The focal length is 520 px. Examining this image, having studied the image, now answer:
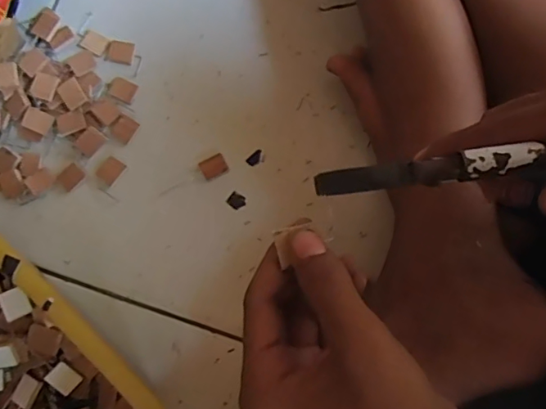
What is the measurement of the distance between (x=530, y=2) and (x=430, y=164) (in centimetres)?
21.2

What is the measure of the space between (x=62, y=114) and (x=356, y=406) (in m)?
0.40

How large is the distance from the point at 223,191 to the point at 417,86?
0.652 feet

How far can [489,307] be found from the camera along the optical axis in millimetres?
342

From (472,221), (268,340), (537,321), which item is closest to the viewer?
(268,340)

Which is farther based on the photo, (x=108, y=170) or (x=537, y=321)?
(x=108, y=170)

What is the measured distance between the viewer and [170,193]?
49.0cm

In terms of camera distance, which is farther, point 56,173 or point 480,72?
point 56,173

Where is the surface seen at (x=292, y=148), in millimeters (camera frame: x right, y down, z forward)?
(19, -53, 492)

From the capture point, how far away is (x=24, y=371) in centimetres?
43.5

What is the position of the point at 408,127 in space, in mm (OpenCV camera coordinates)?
(112, -64, 420)

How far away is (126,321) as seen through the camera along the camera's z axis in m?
0.48

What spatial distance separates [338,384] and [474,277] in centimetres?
18.3

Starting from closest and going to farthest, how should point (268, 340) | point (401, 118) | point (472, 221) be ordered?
point (268, 340), point (472, 221), point (401, 118)

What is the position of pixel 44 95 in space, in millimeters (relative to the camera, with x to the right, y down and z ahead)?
(-211, -101, 495)

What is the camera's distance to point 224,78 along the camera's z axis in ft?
1.66

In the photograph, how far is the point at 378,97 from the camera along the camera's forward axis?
435 mm

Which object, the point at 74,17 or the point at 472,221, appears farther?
the point at 74,17

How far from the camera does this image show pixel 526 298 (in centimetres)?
34.5

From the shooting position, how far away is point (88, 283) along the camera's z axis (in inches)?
19.14

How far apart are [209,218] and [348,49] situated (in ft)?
0.69

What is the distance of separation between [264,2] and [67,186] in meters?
0.26

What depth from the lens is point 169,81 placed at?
20.03 inches
